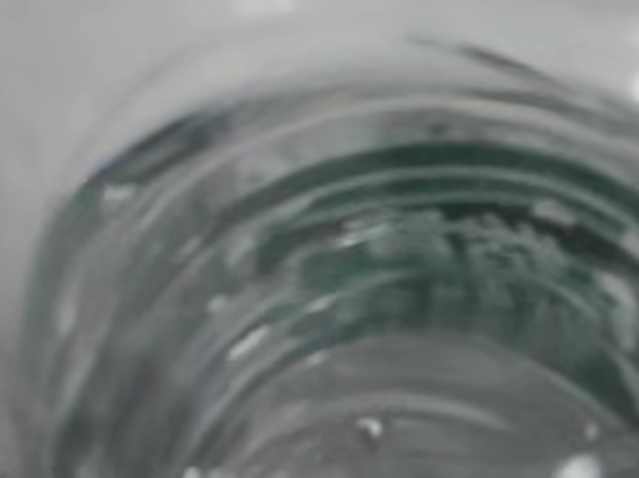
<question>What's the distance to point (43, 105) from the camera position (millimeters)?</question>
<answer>259</answer>
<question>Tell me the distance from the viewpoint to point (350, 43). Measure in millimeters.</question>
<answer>283</answer>
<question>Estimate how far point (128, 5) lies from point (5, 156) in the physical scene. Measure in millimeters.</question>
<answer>67</answer>
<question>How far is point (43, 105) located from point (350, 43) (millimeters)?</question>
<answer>78</answer>
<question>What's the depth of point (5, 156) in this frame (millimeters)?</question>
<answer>244</answer>
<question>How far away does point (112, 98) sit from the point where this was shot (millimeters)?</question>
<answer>262</answer>
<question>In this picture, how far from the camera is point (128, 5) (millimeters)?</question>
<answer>292</answer>
